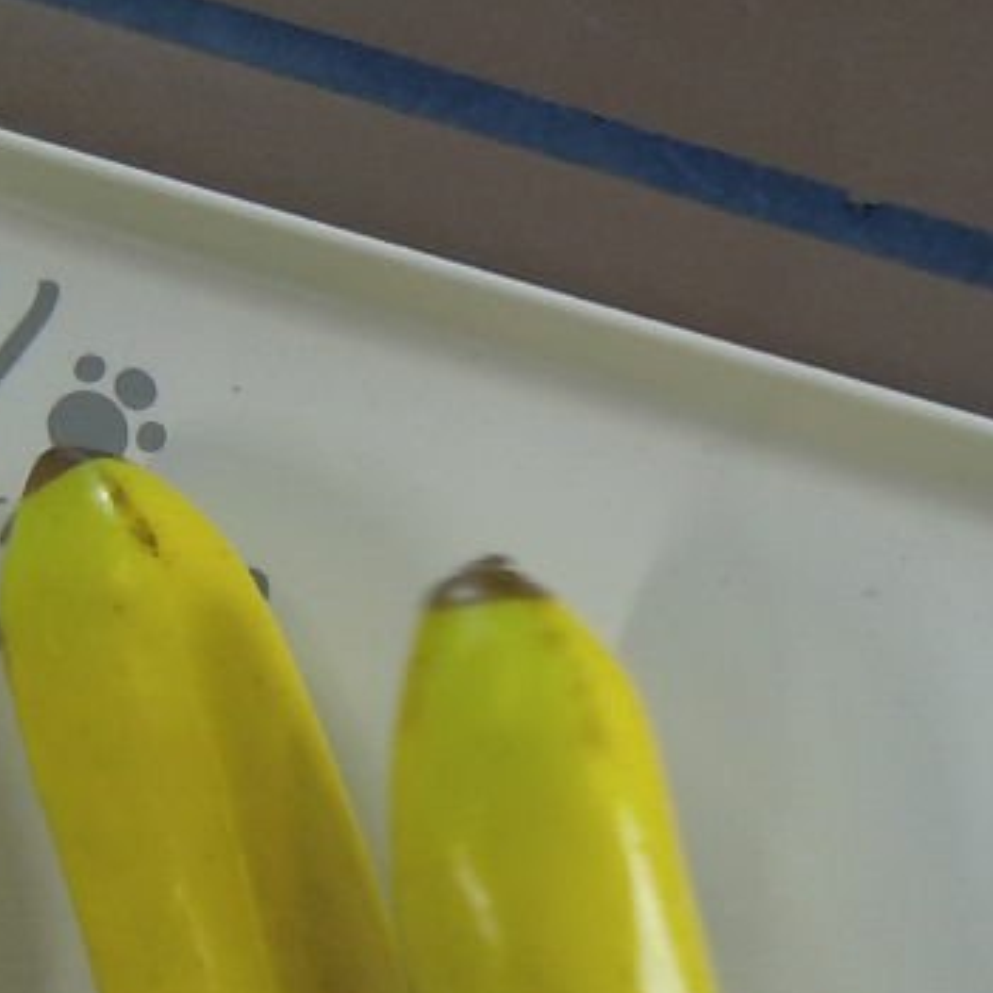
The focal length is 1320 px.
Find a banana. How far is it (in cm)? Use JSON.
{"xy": [555, 951], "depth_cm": 14.7}
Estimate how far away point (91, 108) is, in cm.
22.8
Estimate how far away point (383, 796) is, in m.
0.204
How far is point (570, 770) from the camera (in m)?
0.157
